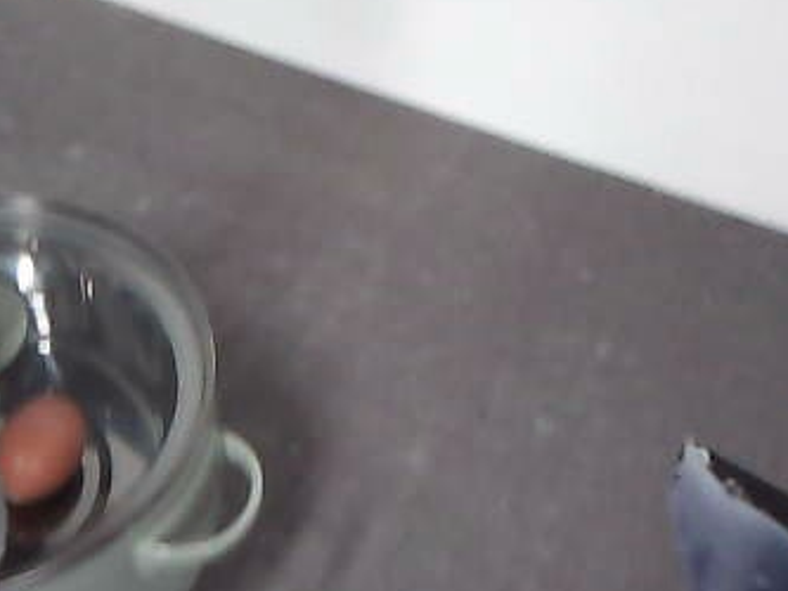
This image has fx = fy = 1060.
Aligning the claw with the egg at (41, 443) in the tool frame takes 140 millimeters to the left and 189 millimeters down.
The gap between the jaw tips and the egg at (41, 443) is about 401 millimeters.
